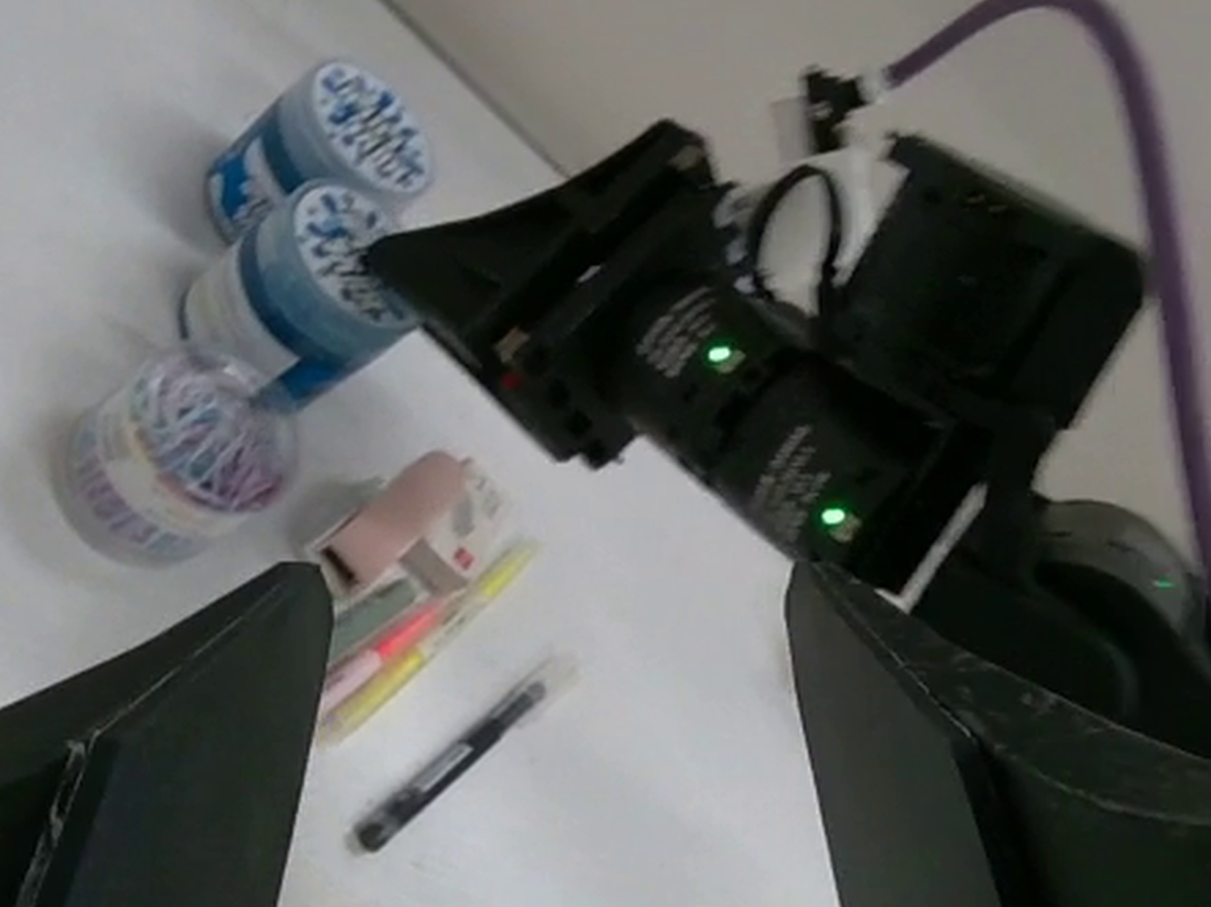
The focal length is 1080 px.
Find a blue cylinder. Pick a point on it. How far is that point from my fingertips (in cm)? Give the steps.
Where the fingertips would meet: pixel (554, 585), depth ≈ 14.9 cm
Blue cylinder: pixel (294, 302), depth ≈ 37.3 cm
Forward = object depth − fingertip depth = 37.3 − 14.9 = 22.4 cm
Right of the fingertips ≈ -9.9 cm
Down from the fingertips ≈ -7.4 cm
Distance = √(forward² + right² + down²) = √(22.4² + (-9.9)² + (-7.4)²) = 25.6 cm
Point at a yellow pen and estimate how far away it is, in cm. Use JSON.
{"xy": [519, 554], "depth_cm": 48.9}
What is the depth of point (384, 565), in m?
0.389
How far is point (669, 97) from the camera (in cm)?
65.6
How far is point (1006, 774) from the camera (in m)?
0.075
